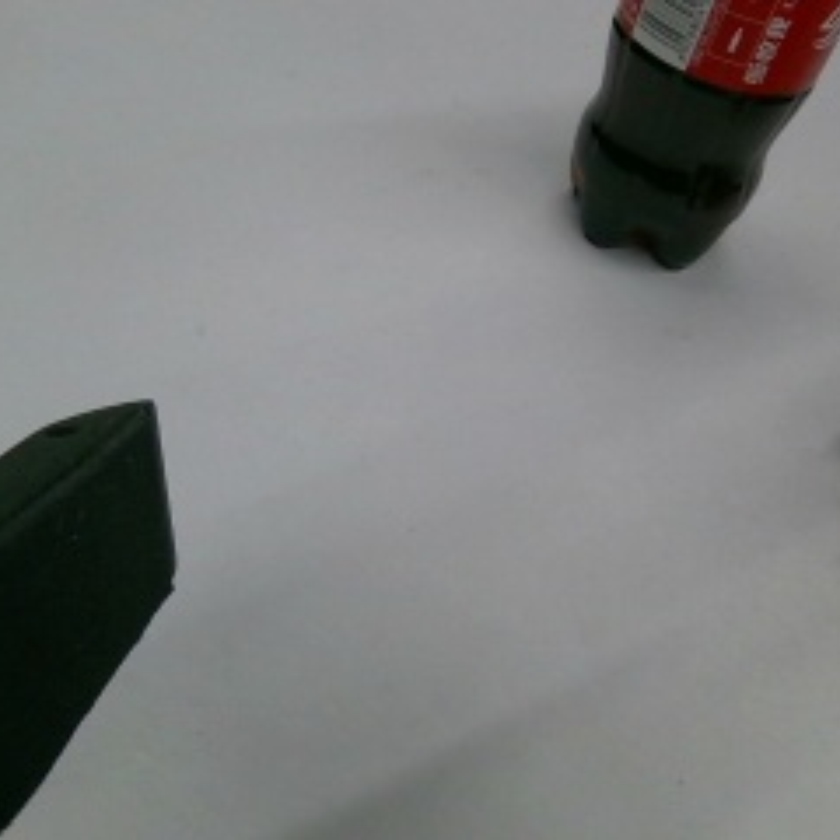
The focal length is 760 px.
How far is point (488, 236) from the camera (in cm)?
24.4
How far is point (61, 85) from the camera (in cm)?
24.7
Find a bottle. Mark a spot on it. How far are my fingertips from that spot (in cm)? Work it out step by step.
Where the fingertips would meet: at (555, 463), depth ≈ 11.2 cm
Bottle: at (691, 120), depth ≈ 20.9 cm
Ahead = object depth - fingertip depth = 20.9 - 11.2 = 9.7 cm
Right of the fingertips ≈ 4.7 cm
Down from the fingertips ≈ -8.9 cm
Straight-line distance = sqrt(ahead^2 + right^2 + down^2) = sqrt(9.7^2 + 4.7^2 + (-8.9)^2) = 14.0 cm
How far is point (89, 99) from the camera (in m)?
0.25
